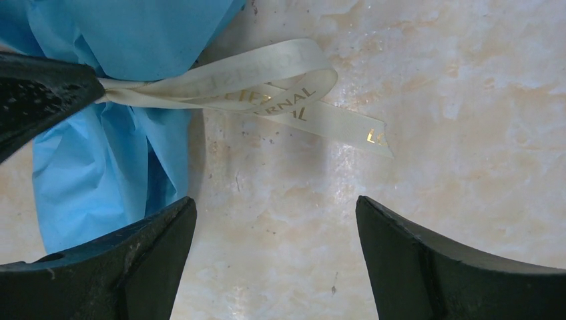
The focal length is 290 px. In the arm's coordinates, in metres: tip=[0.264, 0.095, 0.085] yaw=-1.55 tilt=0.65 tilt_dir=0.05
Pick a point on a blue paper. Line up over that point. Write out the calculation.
Blue paper: pixel (111, 156)
Spot straight below the gripper: (278, 168)
Error right in the image ≈ -0.096 m
Error up in the image ≈ 0.018 m
Image right, in the arm's axes = (cos(yaw), sin(yaw)) = (cos(-1.55), sin(-1.55)) = (0.021, -1.000)
Image up, in the arm's axes = (-sin(yaw), cos(yaw)) = (1.000, 0.021)
Move = error right × image right + error up × image up = -0.096 × (0.021, -1.000) + 0.018 × (1.000, 0.021) = (0.016, 0.096) m
Goal = tip + move = (0.264, 0.095) + (0.016, 0.096) = (0.280, 0.191) m
Length of the move = √(0.016² + 0.096²) = 0.097 m
Lined up before the move (within 0.02 m)? 0.097 ≥ 0.02, so no
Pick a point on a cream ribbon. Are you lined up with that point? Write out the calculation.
Cream ribbon: pixel (227, 86)
Spot straight below the gripper: (278, 168)
Error right in the image ≈ -0.029 m
Error up in the image ≈ 0.059 m
Image right, in the arm's axes = (cos(yaw), sin(yaw)) = (cos(-1.55), sin(-1.55)) = (0.021, -1.000)
Image up, in the arm's axes = (-sin(yaw), cos(yaw)) = (1.000, 0.021)
Move = error right × image right + error up × image up = -0.029 × (0.021, -1.000) + 0.059 × (1.000, 0.021) = (0.058, 0.030) m
Goal = tip + move = (0.264, 0.095) + (0.058, 0.030) = (0.322, 0.125) m
Length of the move = √(0.058² + 0.030²) = 0.065 m
Lined up (within 0.02 m)? 0.065 ≥ 0.02, so no
